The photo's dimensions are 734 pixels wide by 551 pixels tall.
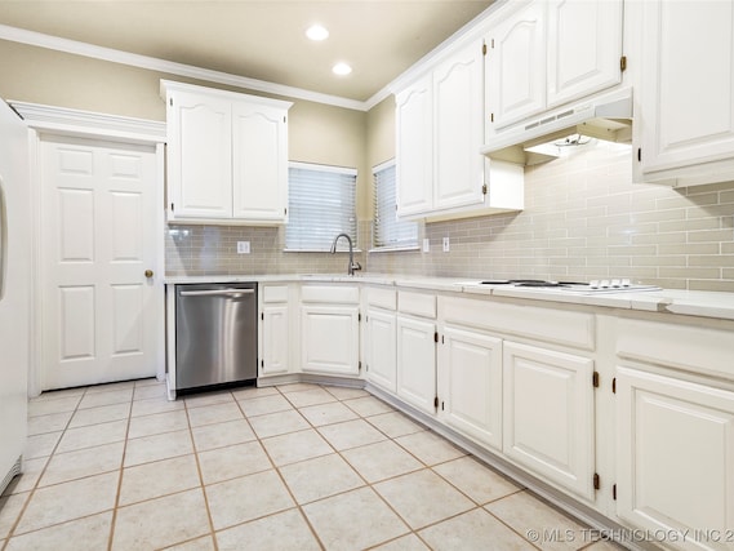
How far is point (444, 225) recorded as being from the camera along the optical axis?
3253mm

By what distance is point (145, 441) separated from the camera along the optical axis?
230 centimetres

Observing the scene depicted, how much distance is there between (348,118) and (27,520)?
12.9 ft

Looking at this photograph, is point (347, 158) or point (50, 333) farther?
point (347, 158)

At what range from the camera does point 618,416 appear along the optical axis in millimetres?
1468

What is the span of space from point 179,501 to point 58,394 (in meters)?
2.14

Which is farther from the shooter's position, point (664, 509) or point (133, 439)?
point (133, 439)

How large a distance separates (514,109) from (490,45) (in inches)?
17.7

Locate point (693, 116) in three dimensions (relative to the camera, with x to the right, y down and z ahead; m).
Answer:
(1.20, -0.59, 1.55)

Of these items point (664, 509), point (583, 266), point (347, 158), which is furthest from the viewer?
point (347, 158)

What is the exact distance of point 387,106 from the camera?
3.98 metres

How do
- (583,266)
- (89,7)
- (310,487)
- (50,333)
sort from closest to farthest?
(310,487), (583,266), (89,7), (50,333)

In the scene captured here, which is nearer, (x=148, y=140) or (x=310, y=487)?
(x=310, y=487)

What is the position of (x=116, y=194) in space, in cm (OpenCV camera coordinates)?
(-214, -69, 337)

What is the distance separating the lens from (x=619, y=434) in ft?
4.81

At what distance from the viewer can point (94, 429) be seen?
246cm

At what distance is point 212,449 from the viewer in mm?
2208

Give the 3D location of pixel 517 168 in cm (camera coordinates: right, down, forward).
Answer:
(93, -66, 255)

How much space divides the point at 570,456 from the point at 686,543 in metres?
0.40

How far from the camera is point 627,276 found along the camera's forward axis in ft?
6.61

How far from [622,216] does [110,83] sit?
12.4 feet

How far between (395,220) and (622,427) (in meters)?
2.75

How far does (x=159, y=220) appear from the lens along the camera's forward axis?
3425mm
